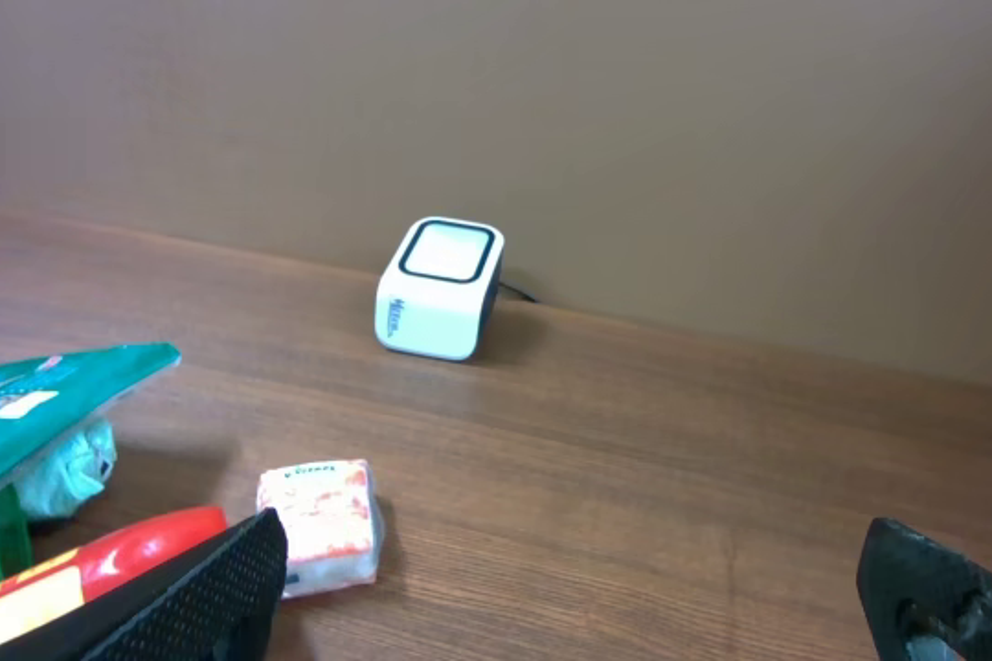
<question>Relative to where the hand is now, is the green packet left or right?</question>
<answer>Left</answer>
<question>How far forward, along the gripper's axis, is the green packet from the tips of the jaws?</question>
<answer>Roughly 0.174 m</answer>
